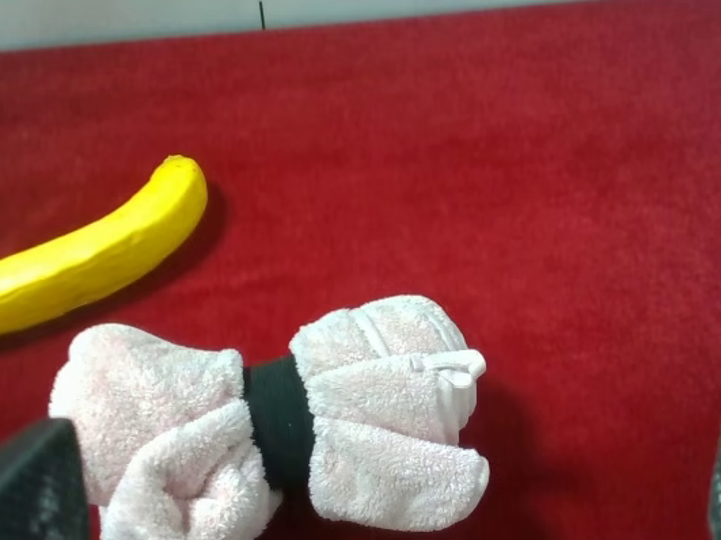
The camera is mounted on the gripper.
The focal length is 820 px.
Does the spot at pixel [178, 182] appear closer to the camera than the spot at pixel [386, 71] in this picture? Return JSON.
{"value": true}

The spot at pixel [102, 384] is how far from the spot at pixel [386, 71] (cm)? Return JSON.
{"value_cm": 35.3}

At what distance from the camera does the spot at pixel [283, 42] appear (cm)? Return JSON.
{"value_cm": 63.4}

